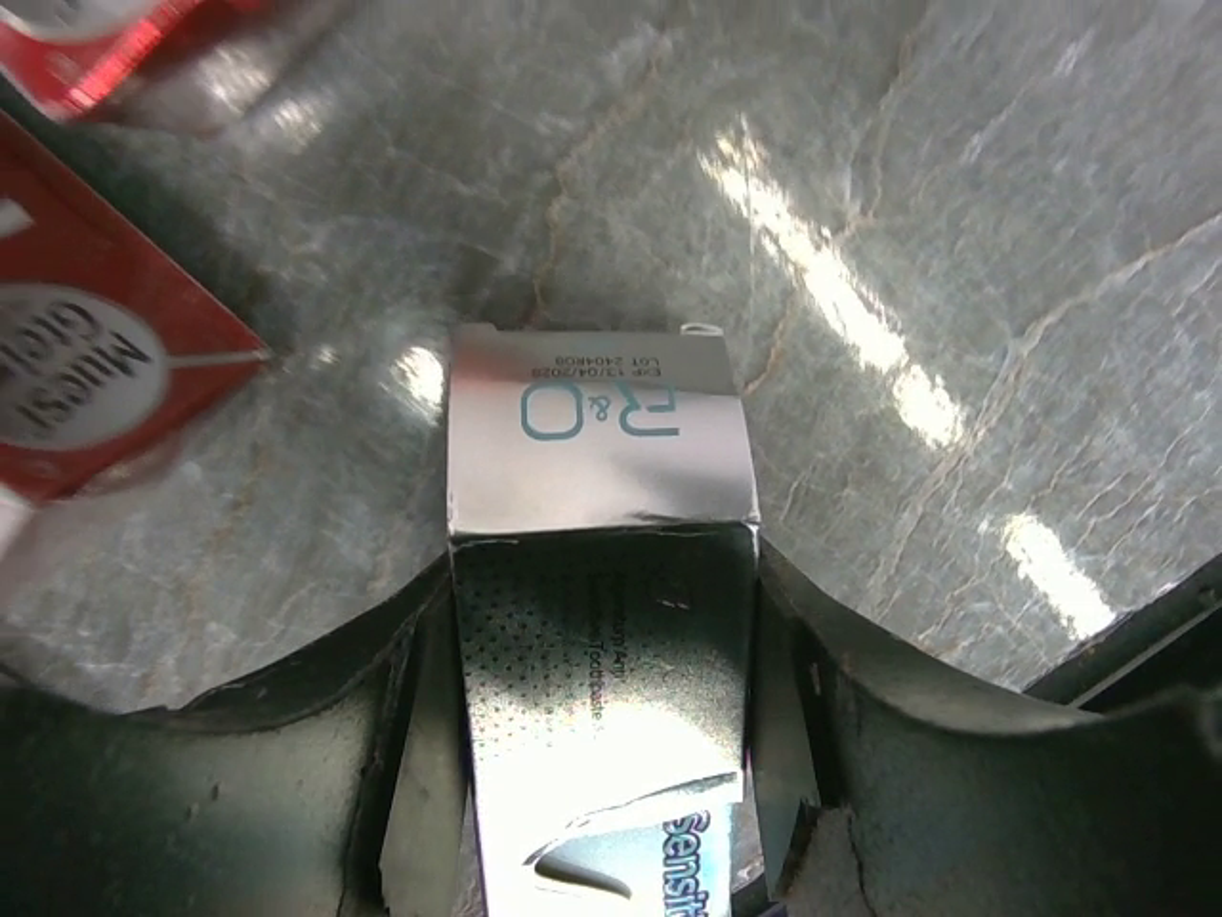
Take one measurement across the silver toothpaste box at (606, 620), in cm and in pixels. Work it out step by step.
Real span ≈ 4.0 cm
Endpoints: (459, 620), (751, 620)
Span in the image = 751 − 459 = 292 px
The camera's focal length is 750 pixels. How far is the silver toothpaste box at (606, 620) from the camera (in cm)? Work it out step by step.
Distance = focal length × real span / span in the image = 750 × 4.0 / 292 = 10.3 cm
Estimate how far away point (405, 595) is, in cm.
10.9
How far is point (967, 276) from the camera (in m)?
0.146
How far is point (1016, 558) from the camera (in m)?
0.167
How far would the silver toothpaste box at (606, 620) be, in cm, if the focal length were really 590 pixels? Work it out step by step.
Distance = focal length × real span / span in the image = 590 × 4.0 / 292 = 8.1 cm
